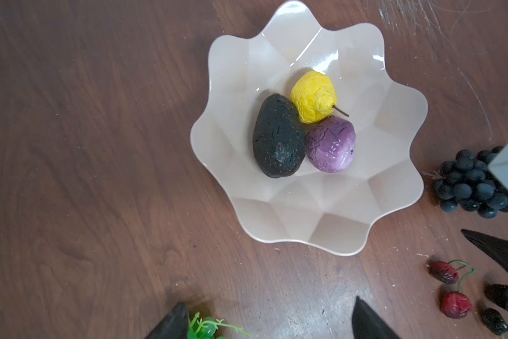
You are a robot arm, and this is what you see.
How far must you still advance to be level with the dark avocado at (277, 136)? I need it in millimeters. 156 millimeters
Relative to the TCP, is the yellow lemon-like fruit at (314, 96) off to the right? yes
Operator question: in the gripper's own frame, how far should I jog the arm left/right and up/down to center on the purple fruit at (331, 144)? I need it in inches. right 2.6 inches; up 0.9 inches
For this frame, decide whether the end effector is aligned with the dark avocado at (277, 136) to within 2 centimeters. no
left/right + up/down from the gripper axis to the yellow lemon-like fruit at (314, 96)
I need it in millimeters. right 50 millimeters; up 63 millimeters
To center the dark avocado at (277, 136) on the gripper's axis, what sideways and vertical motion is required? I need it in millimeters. right 9 millimeters; up 32 millimeters
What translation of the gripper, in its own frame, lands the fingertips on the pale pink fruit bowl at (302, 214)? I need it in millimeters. right 36 millimeters; down 47 millimeters; forward 142 millimeters
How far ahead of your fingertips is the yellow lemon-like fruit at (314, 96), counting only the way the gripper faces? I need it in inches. 7.7 inches
